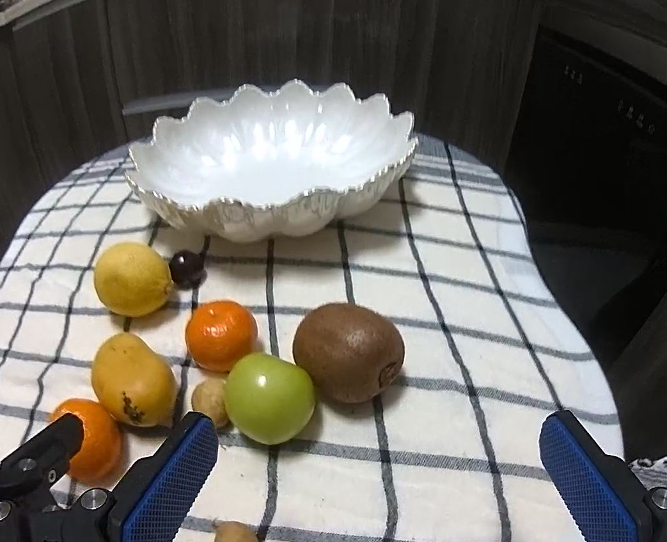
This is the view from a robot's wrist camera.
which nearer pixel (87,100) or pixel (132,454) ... pixel (132,454)
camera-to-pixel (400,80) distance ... 0.820 m
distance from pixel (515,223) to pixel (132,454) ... 0.383 m
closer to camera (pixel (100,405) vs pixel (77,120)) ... pixel (100,405)
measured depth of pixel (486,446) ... 0.198 m
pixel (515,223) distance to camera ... 0.367 m
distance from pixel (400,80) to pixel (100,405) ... 0.858 m
